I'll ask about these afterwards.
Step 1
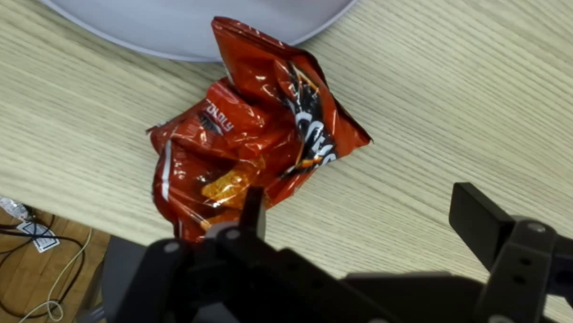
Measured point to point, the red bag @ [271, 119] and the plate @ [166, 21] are 9.6 cm apart.
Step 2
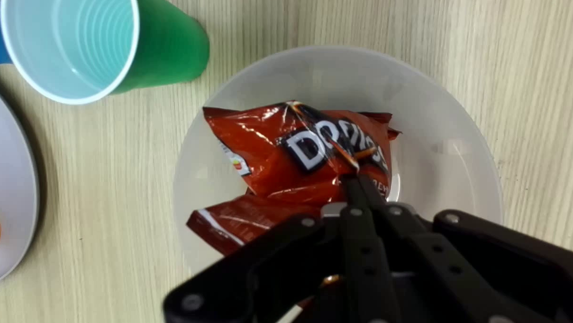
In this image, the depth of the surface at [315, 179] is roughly 16.9 cm.
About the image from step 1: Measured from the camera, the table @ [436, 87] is 26.1 cm away.
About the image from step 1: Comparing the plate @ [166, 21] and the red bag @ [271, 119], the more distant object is the plate.
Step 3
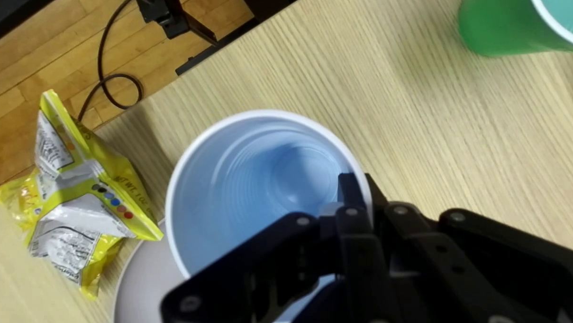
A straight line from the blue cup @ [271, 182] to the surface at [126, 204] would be 10.3 cm long.
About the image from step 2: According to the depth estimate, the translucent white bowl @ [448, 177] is 26.6 cm from the camera.
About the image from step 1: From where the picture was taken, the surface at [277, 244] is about 25.3 cm away.
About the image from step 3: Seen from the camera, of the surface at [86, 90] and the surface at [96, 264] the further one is the surface at [86, 90].
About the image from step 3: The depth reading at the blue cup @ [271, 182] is 25.4 cm.
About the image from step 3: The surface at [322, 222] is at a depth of 12.9 cm.
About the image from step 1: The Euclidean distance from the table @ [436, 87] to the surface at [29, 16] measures 27.1 cm.
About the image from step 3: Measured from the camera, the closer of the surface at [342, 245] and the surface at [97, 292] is the surface at [342, 245].
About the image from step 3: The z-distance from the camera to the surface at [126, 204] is 24.6 cm.
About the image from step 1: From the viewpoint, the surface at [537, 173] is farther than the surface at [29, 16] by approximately 8.1 cm.
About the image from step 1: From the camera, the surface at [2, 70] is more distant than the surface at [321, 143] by 2.9 cm.
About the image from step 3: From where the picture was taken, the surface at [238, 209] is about 21.8 cm away.
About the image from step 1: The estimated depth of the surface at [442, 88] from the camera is 26.2 cm.
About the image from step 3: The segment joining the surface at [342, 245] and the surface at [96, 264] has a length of 27.3 cm.
